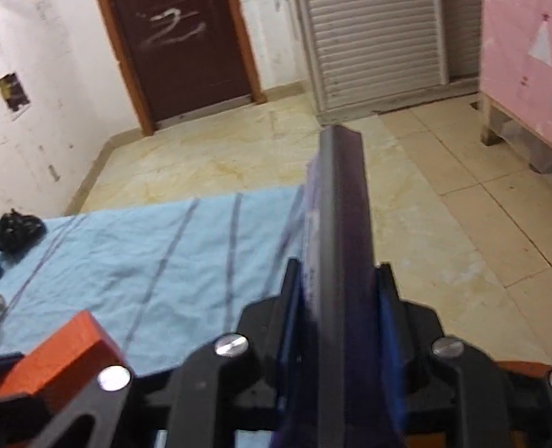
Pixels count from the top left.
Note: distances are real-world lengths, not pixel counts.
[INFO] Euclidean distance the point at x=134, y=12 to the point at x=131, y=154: 0.96 m
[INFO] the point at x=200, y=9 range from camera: 2.18 m
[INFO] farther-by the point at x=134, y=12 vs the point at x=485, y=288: 1.13 m
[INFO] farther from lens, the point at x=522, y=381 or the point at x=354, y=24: the point at x=354, y=24
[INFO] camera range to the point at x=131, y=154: 2.46 m
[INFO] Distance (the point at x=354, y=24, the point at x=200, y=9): 1.08 m
